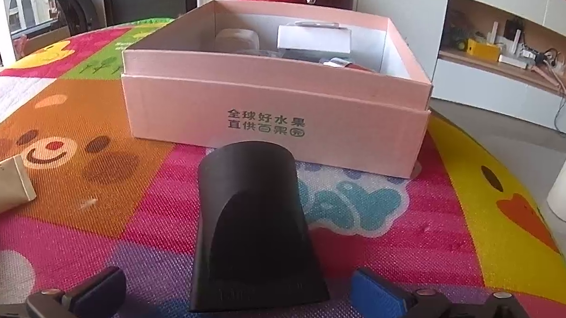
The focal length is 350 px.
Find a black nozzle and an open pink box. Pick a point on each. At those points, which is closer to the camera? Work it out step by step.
Black nozzle: pixel (255, 227), depth ≈ 14.0 cm
Open pink box: pixel (274, 105), depth ≈ 20.6 cm
Compare the depths: 14.0 < 20.6
Answer: black nozzle
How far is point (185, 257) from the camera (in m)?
0.168
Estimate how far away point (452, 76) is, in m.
1.476
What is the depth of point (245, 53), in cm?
31.5
